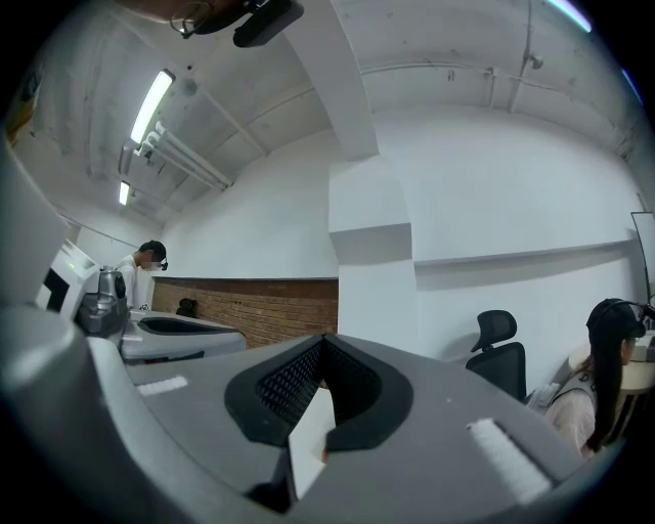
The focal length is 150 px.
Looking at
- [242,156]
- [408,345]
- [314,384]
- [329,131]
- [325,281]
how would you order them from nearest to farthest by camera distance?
[314,384] → [408,345] → [325,281] → [329,131] → [242,156]

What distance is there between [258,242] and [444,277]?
1446 mm

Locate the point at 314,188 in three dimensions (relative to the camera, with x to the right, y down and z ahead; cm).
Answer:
(-9.6, -60.1, 121.8)

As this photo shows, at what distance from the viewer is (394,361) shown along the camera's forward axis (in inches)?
2.52

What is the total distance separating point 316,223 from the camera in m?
1.11

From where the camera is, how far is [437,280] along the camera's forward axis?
2.660ft

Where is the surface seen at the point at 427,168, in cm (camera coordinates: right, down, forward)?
(70.0, -64.0, 86.3)

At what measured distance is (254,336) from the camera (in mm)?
1246

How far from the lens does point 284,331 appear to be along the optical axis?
1149 millimetres

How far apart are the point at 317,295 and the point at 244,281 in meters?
0.85

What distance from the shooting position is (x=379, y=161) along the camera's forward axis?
0.80 m

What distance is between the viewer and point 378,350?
0.08 metres

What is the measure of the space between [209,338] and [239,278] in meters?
1.43

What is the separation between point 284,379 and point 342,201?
0.86 metres

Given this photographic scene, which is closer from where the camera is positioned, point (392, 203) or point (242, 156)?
point (392, 203)

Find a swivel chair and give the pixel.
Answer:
(498, 354)

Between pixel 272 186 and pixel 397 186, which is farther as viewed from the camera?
pixel 272 186

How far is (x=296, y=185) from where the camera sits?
4.345 feet
